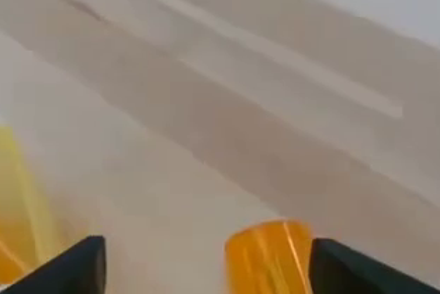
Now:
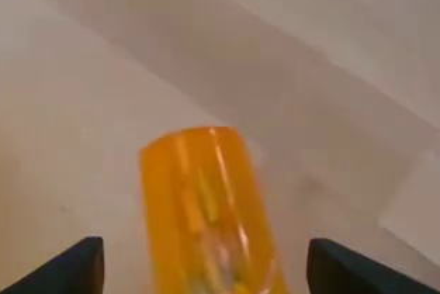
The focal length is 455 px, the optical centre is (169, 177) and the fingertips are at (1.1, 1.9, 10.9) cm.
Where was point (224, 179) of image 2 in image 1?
[295, 264]
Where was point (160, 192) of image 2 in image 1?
[244, 275]
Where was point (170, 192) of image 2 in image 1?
[252, 275]
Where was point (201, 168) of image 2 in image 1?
[277, 255]
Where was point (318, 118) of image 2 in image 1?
[367, 217]
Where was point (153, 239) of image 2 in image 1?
out of view
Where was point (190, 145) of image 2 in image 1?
[267, 235]
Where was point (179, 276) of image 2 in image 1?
out of view
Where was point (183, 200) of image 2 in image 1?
[260, 282]
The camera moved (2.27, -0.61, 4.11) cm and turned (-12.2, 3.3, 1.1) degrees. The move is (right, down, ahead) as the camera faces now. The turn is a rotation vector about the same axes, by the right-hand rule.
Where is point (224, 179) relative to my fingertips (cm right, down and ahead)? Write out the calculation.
In image 1: (295, 264)
Lens distortion: small
Corrected for the turn = (295, 264) rotated by (12.2, -3.3, -1.1) degrees = (266, 163)
Shift in x = 266 - 224 = 42 px
Pixels from centre = 266 - 169 = 97 px
Depth = (focal length · move right - pixels from centre · move ahead) / shift = (455 · 2.27 - 97 · 4.11) / 42 = (1032.85 - 398.67) / 42 = 634.18 / 42 = 15.1 cm
Right of the camera = (x - centre x) · depth / focal length = (224 - 169) · 15.1 / 455 = 1.8 cm
Down from the camera = (y - centre y) · depth / focal length = (179 - 177) · 15.1 / 455 = 0.1 cm
From the fingertips = (right, down, depth) - fingertips = (1.8, 0.1, 15.1) - (1.1, 1.9, 10.9) = (0.7, -1.8, 4.2) cm
Between the fingers? no
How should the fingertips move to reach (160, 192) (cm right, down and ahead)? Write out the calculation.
In image 1: (244, 275)
Lens distortion: small
Corrected for the turn = (244, 275) rotated by (12.2, -3.3, -1.1) degrees = (217, 175)
Shift in x = 217 - 160 = 57 px
Pixels from centre = 217 - 169 = 48 px
Depth = (focal length · move right - pixels from centre · move ahead) / shift = (455 · 2.27 - 48 · 4.11) / 57 = (1032.85 - 197.28) / 57 = 835.57 / 57 = 14.7 cm
Right of the camera = (x - centre x) · depth / focal length = (160 - 169) · 14.7 / 455 = -0.3 cm
Down from the camera = (y - centre y) · depth / focal length = (192 - 177) · 14.7 / 455 = 0.5 cm
From the fingertips = (right, down, depth) - fingertips = (-0.3, 0.5, 14.7) - (1.1, 1.9, 10.9) = (-1.4, -1.4, 3.8) cm
Between the fingers? no
